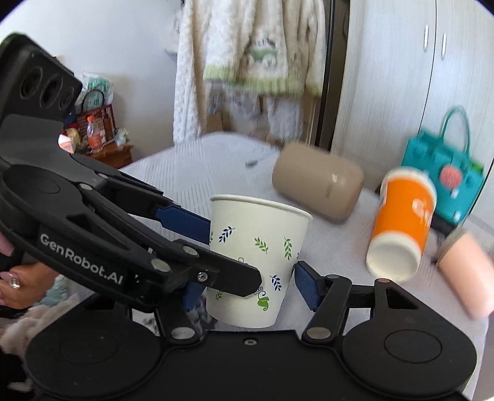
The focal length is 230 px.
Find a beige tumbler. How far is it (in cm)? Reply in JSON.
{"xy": [321, 182], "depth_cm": 24.8}
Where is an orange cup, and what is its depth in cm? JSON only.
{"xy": [401, 222], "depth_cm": 19.5}
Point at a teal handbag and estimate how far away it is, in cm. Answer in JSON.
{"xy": [445, 169], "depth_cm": 48.5}
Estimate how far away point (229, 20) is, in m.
0.483
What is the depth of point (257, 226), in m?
0.124
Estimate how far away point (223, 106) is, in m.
1.375
